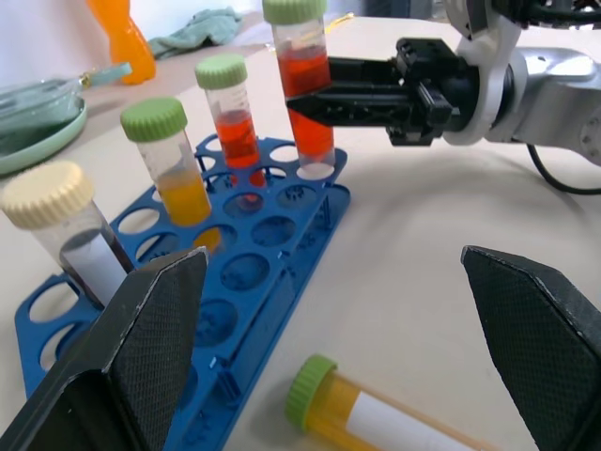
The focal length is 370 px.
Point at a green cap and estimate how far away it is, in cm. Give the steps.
Location: (153, 119)
Edges: (124, 129), (184, 109)
Size in pixels = √((184 - 124)² + (129 - 109)²) = 63 px
Actual size ≈ 3.4 cm
Distance from the camera = focal length · actual size / size in pixels = 370 · 3.4 / 63 = 20.0 cm
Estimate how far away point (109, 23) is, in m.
0.547
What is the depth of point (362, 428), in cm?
16.6
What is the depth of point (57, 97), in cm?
46.4
